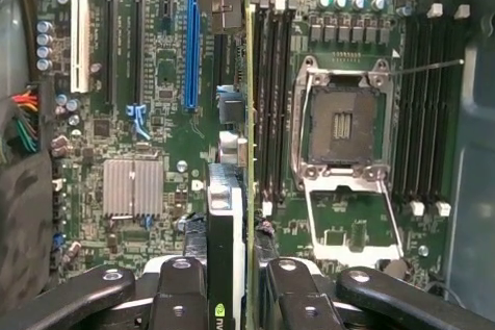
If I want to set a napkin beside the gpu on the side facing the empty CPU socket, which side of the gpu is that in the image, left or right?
Right
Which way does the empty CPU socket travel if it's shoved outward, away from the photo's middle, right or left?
Right
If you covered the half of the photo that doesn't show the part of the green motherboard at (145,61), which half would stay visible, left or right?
Left
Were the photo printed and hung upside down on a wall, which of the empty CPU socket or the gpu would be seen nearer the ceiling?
The gpu
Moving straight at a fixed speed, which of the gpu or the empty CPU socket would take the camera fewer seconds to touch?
The gpu
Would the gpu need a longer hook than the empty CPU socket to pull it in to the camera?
No
